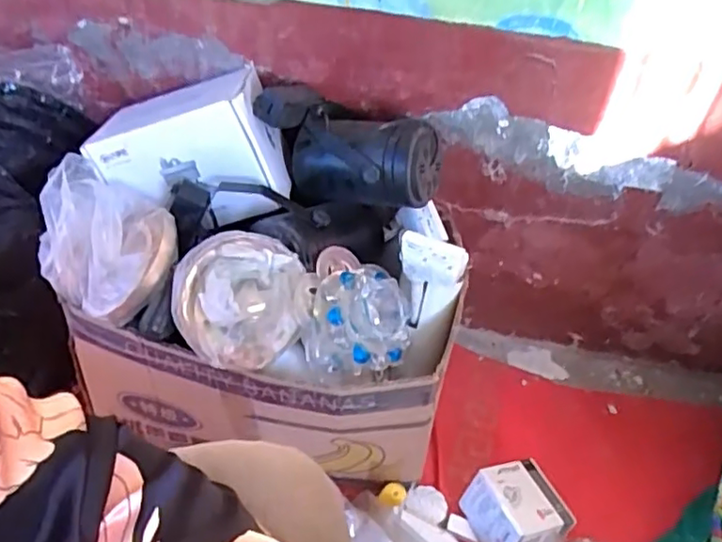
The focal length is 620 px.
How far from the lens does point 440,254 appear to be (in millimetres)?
663

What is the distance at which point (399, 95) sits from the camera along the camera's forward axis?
2.513 ft

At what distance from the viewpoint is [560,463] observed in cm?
92.6

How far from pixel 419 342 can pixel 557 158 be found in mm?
293

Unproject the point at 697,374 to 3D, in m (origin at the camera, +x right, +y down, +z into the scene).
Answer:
(0.550, 0.168, 0.992)

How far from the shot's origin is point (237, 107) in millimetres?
706

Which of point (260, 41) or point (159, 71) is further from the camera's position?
point (159, 71)

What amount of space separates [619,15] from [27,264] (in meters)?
0.783

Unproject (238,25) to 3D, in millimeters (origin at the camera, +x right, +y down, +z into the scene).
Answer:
(-144, -288, 737)

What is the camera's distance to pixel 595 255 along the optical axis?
881 millimetres

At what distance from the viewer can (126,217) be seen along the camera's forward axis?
2.254 ft

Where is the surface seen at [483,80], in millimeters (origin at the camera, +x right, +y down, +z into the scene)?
(145, -224, 726)

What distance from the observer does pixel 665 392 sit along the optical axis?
3.234ft

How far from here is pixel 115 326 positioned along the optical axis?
67.5 cm

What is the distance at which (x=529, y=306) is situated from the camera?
98.2 centimetres

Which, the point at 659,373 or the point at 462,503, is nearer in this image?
the point at 462,503

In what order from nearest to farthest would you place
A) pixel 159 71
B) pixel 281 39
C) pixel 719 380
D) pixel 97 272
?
pixel 97 272
pixel 281 39
pixel 159 71
pixel 719 380

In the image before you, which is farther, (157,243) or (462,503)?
(462,503)

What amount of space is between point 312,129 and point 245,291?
0.237 meters

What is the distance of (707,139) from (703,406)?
0.465 m

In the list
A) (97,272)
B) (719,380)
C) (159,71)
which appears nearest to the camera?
(97,272)

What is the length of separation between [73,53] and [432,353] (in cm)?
63.2

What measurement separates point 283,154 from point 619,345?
624mm
